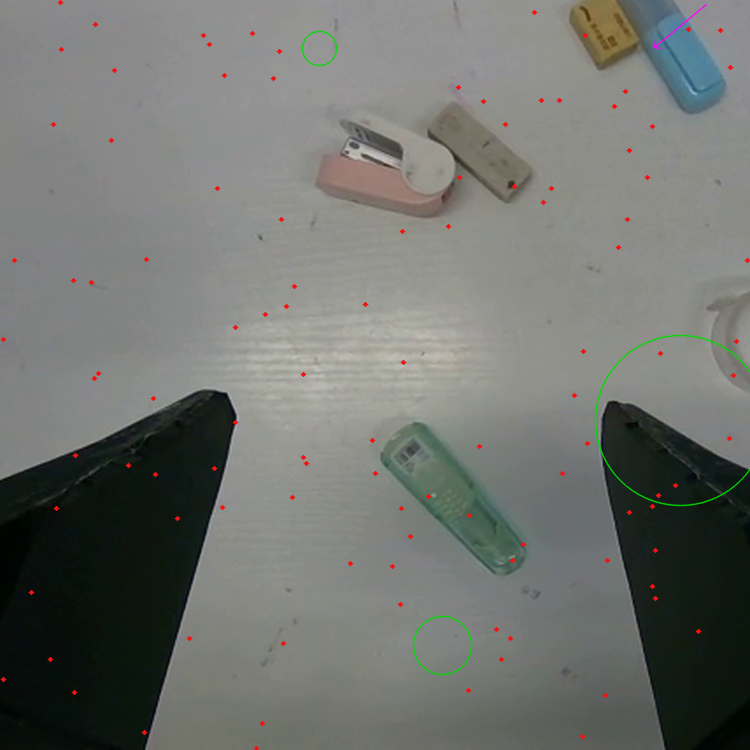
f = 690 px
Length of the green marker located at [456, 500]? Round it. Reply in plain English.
End to end, the green marker located at [456, 500] spans about 9 cm.

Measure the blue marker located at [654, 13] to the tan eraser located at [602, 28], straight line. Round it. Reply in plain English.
The tan eraser located at [602, 28] lies at a distance from the blue marker located at [654, 13] of about 3 cm.

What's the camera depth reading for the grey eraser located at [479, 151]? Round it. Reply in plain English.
From the lens, the grey eraser located at [479, 151] is about 34 cm away.

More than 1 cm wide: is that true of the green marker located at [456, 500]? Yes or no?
yes

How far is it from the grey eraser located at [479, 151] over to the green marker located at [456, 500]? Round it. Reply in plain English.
From the grey eraser located at [479, 151] to the green marker located at [456, 500] it is 17 cm.

